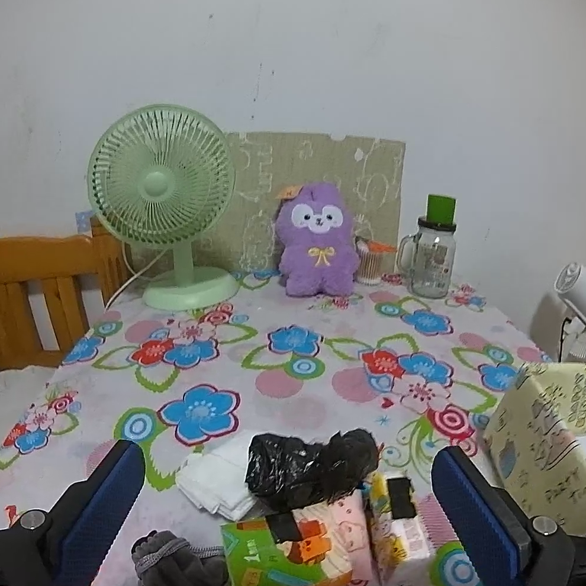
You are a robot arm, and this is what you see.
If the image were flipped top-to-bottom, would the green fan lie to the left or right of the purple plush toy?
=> left
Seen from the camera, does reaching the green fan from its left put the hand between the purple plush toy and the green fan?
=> no
